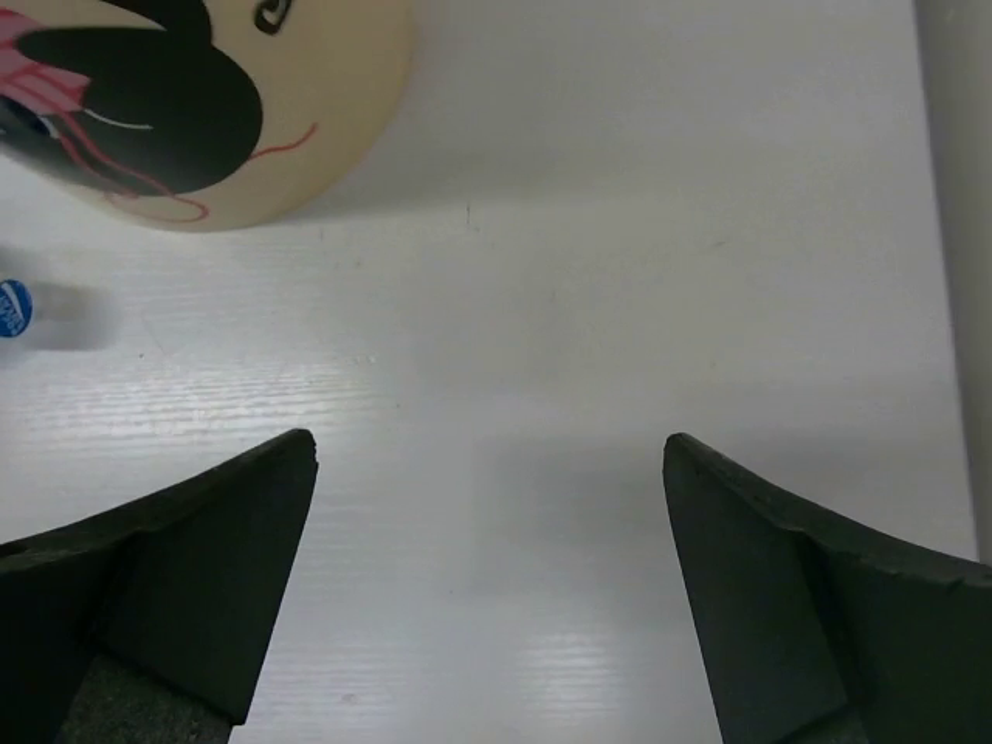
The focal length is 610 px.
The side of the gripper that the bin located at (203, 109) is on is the left.
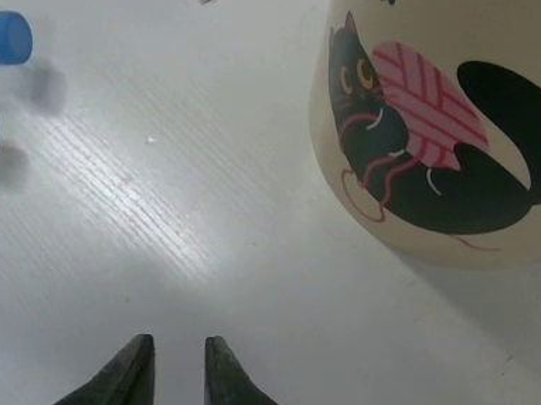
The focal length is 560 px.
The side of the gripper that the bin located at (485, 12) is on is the right.
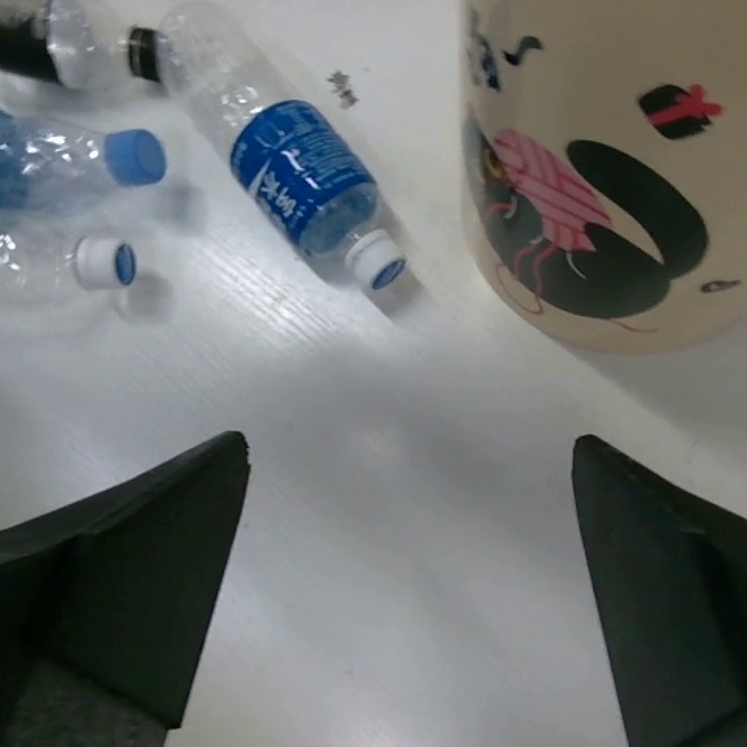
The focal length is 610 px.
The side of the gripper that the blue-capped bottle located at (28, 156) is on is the left.
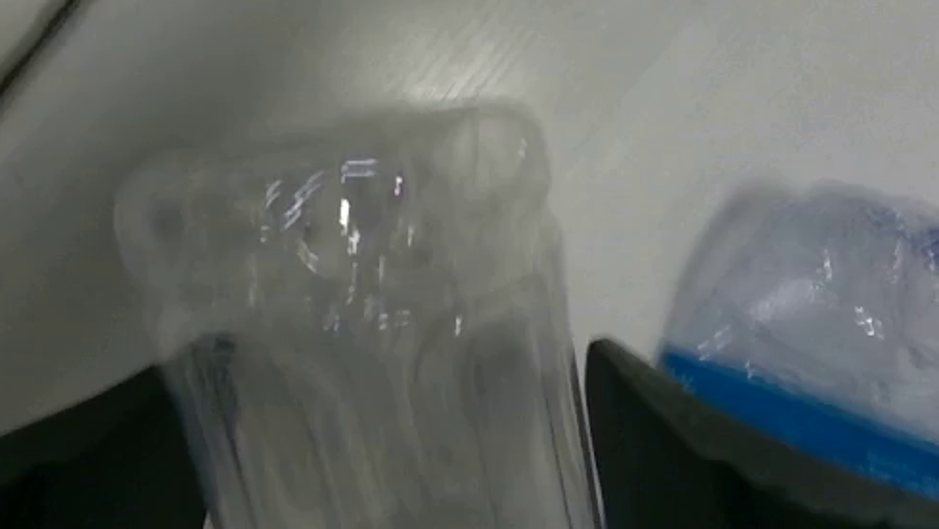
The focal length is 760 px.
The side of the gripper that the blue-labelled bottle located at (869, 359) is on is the right.
